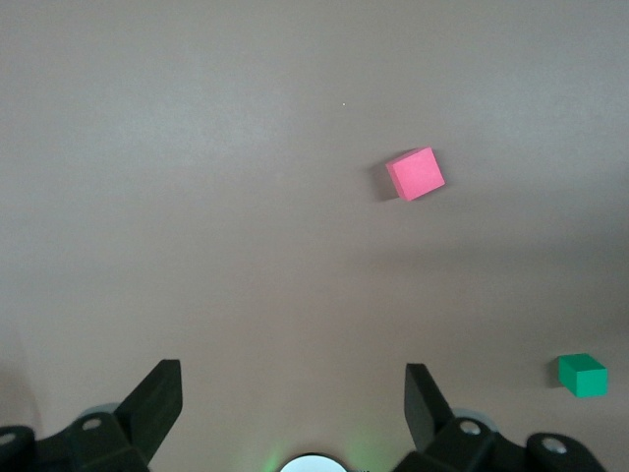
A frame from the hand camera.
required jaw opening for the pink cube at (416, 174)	6.5cm
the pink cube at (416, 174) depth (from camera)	54.9cm
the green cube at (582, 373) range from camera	62.5cm
